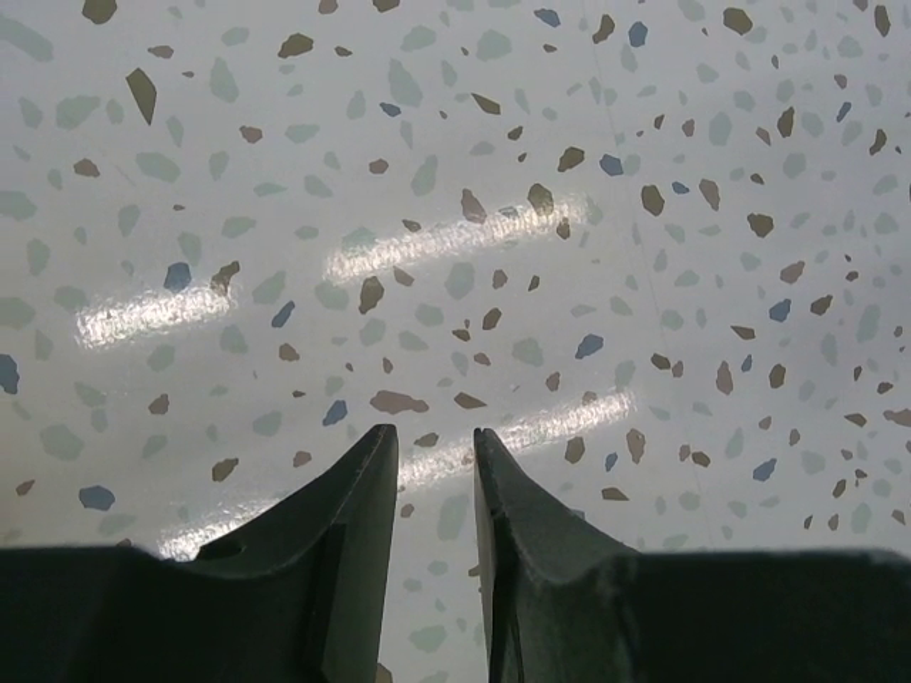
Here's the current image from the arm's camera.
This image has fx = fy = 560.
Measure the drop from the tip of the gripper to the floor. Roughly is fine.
~154 mm
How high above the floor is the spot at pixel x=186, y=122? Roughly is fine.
~0 mm
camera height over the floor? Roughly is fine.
~300 mm
